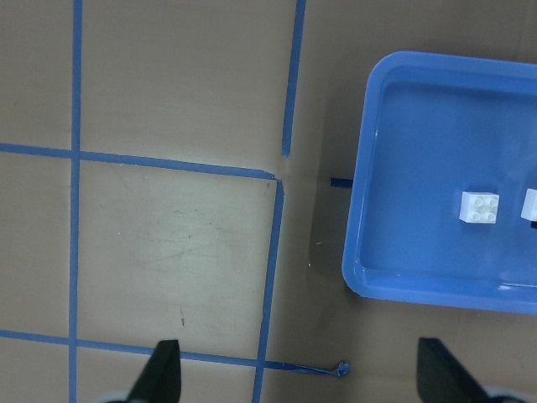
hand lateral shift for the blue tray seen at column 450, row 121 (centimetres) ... 18.7 right
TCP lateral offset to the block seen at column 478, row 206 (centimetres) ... 21.6 right
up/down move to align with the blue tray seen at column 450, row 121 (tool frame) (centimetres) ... 11.9 up
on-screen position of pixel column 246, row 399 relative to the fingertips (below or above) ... below
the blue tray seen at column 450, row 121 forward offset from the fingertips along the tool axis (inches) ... 11.2
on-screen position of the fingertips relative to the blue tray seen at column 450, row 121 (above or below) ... below
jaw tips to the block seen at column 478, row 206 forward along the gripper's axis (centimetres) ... 26.9
